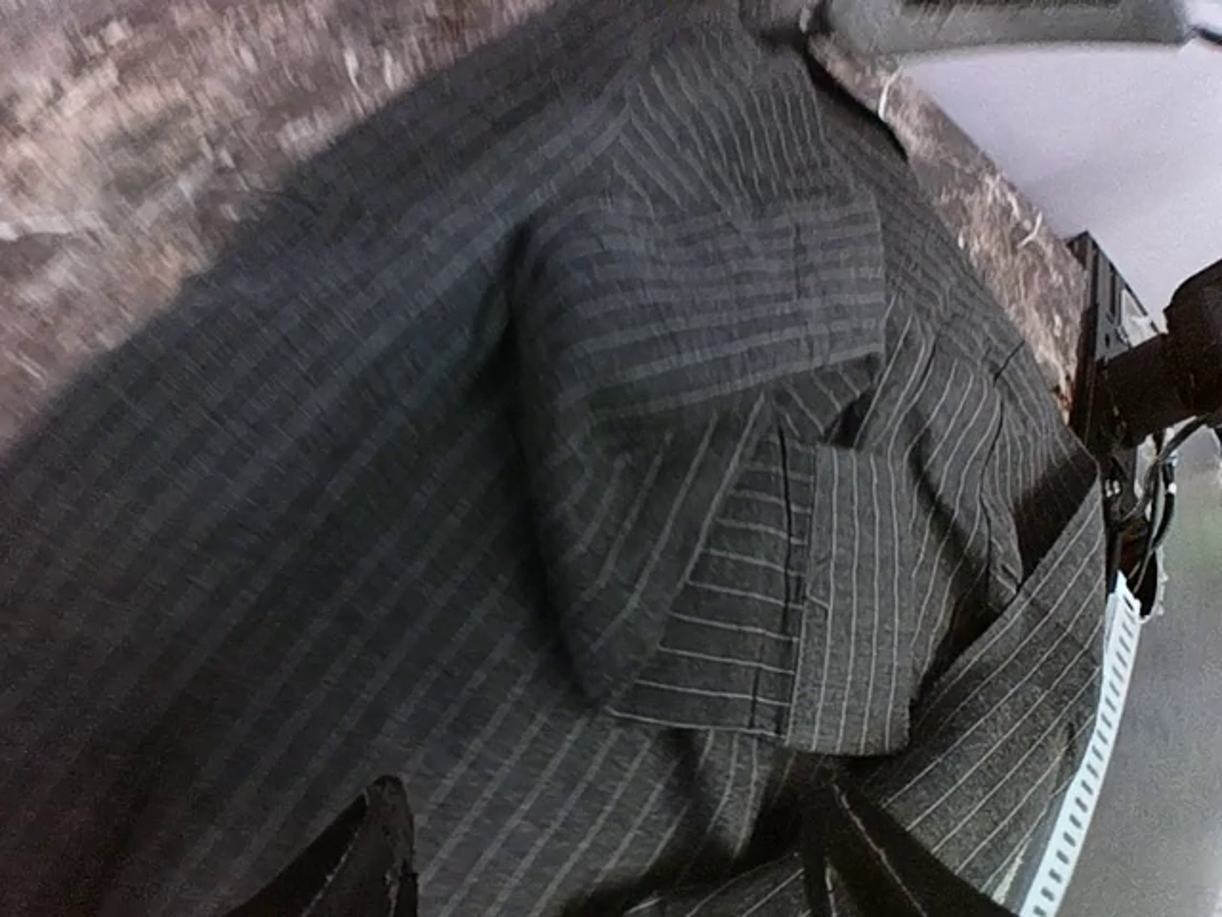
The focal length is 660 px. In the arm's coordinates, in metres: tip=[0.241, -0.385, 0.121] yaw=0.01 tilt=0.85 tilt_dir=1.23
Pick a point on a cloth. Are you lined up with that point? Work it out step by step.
Cloth: at (600, 469)
Where the gripper would land if lowered vertically: (488, 757)
Error right in the picture ≈ 0.024 m
Error up in the picture ≈ 0.083 m
Picture right, in the arm's axes = (cos(yaw), sin(yaw)) = (cos(0.01), sin(0.01)) = (1.000, 0.010)
Picture up, in the arm's axes = (-sin(yaw), cos(yaw)) = (-0.010, 1.000)
Move = error right × picture right + error up × picture up = 0.024 × (1.000, 0.010) + 0.083 × (-0.010, 1.000) = (0.023, 0.083) m
New position = tip + move = (0.241, -0.385) + (0.023, 0.083) = (0.264, -0.302) m
Distance to move = √(0.023² + 0.083²) = 0.086 m
Lined up (within 0.02 m)? 0.086 ≥ 0.02, so no
